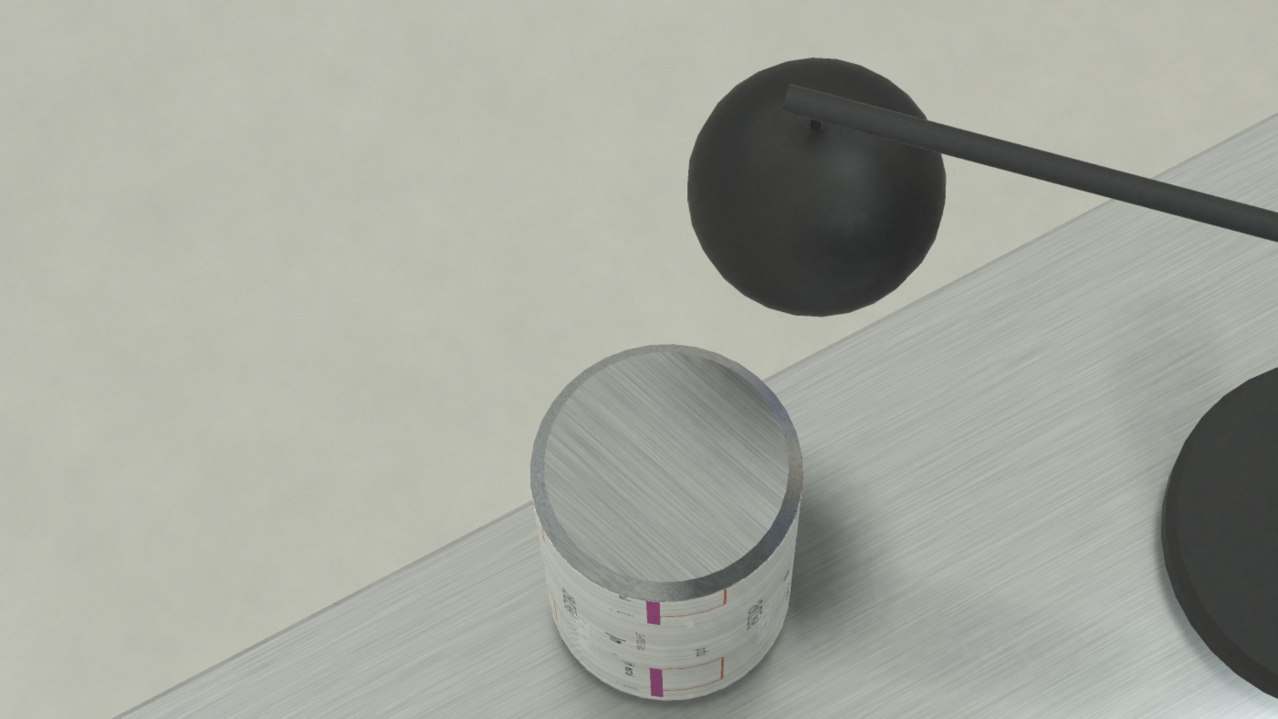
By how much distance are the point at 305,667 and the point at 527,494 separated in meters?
0.786

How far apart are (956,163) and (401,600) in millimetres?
920

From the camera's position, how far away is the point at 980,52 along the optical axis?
5.590 feet

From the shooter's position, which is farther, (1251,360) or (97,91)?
(97,91)

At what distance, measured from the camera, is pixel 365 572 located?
1579 millimetres

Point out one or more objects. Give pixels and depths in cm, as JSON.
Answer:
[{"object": "ball", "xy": [811, 193], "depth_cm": 66.0}]

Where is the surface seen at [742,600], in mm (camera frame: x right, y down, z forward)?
(28, 66, 727)

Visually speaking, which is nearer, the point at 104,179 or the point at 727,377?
the point at 727,377

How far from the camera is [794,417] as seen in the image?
83.9 centimetres

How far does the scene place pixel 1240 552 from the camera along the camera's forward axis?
2.639 ft

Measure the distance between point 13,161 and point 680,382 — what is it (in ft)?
3.454

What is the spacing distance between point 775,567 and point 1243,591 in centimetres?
16.2

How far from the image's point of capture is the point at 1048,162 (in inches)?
25.44

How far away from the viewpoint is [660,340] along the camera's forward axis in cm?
163.2

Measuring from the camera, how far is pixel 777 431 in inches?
28.32

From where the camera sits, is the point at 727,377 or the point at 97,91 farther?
the point at 97,91

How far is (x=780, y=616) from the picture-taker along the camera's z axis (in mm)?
788

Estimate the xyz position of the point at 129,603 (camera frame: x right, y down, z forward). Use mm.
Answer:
(-302, 145, 1574)
